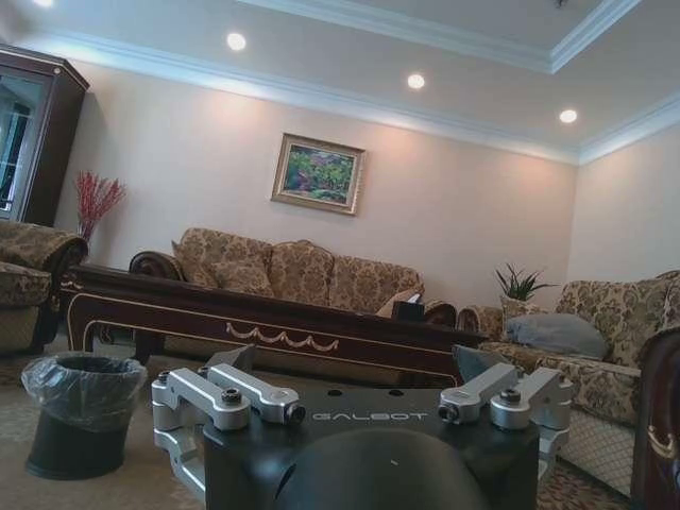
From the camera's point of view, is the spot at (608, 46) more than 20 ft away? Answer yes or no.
no
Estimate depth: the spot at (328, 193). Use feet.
The spot at (328, 193) sits about 12.8 ft away.
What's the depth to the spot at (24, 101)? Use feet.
Looks like 10.8 ft.
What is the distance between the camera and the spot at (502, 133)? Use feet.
It's roughly 13.6 ft from the lens.
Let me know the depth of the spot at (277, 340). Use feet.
Roughly 5.5 ft from the viewpoint.
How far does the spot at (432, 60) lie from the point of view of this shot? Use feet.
10.6 ft.
